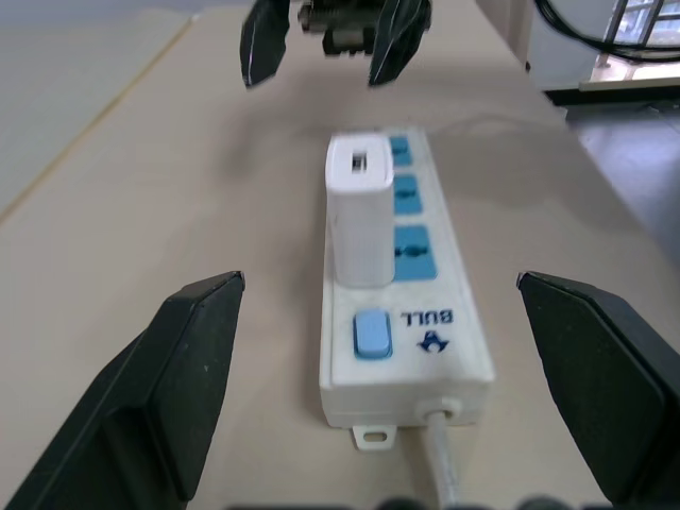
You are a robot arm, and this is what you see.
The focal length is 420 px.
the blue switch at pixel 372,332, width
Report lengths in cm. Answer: 1.2
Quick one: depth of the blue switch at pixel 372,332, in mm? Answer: 142
